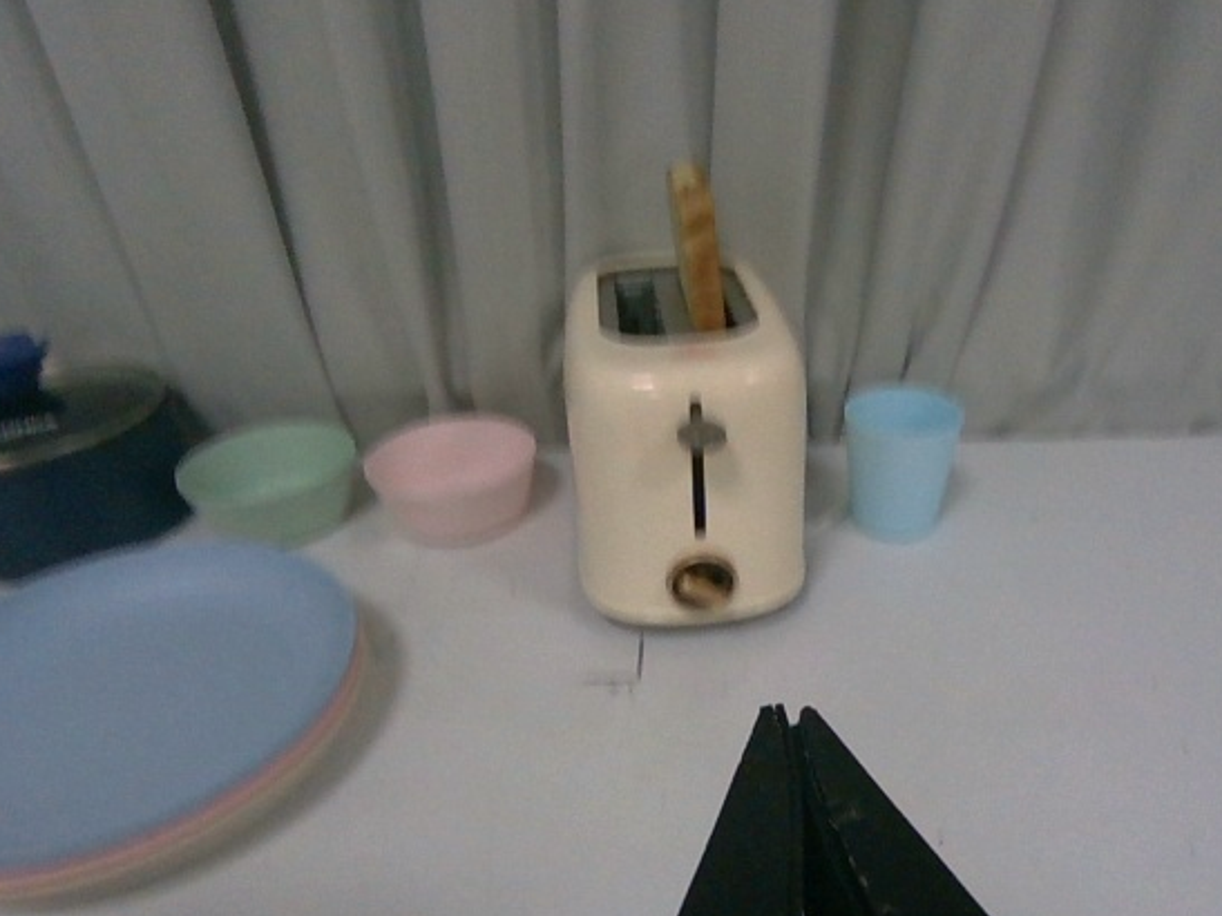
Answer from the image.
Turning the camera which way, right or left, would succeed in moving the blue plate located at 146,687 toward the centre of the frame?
left
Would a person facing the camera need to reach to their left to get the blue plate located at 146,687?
no
